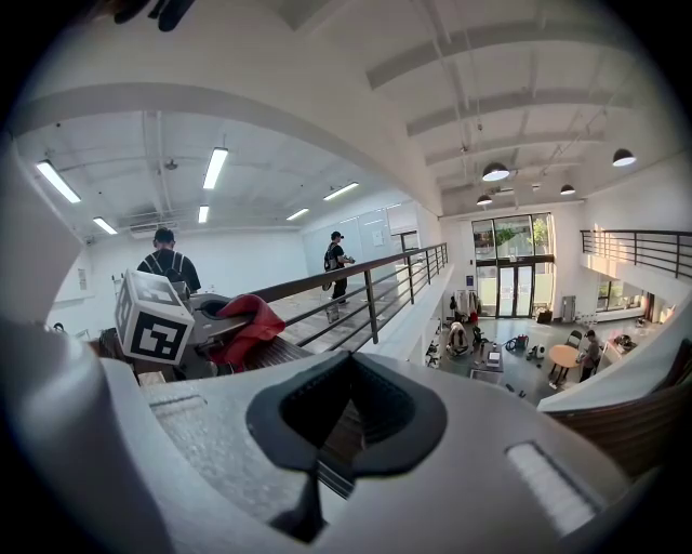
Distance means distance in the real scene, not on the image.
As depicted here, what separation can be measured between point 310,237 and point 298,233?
0.921m

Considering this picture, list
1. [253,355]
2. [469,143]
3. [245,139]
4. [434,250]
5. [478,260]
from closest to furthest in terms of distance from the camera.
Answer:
1. [253,355]
2. [245,139]
3. [469,143]
4. [434,250]
5. [478,260]

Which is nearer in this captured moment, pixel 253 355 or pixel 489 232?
pixel 253 355

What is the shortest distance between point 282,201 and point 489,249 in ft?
28.235

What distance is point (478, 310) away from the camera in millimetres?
6033

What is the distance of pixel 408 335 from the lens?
1.878 m

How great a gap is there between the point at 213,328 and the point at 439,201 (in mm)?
7108

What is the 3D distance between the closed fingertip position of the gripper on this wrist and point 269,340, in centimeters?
19.0

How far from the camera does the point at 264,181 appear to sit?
4074mm

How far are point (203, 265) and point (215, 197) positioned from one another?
2.314 m

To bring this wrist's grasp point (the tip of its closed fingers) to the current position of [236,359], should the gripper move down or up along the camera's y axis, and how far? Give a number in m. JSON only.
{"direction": "down", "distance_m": 0.070}

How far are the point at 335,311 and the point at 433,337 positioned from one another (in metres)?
2.606

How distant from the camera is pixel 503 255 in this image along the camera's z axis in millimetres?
5324

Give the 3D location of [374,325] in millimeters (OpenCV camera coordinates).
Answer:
(238, 538, 1657)

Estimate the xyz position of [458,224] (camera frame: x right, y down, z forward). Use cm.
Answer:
(450.6, -207.3, 602.4)

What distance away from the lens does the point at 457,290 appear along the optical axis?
6470mm

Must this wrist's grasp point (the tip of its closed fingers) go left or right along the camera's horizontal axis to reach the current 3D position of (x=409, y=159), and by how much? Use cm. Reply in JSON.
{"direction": "right", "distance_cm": 116.0}

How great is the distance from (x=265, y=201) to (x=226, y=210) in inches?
56.29

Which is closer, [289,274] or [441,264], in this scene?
[441,264]

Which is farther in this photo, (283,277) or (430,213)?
(283,277)

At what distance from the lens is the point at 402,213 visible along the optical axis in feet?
17.690

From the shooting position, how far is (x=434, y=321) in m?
3.831

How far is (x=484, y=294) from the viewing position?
19.632 ft

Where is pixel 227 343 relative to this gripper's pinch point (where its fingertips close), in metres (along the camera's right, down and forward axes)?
(-0.169, 0.046, 0.082)

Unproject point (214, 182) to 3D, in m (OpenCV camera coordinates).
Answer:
(-2.366, -1.577, 2.107)

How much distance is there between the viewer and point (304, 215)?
674.2cm

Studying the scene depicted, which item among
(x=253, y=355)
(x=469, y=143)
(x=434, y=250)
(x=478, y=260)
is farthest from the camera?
(x=478, y=260)
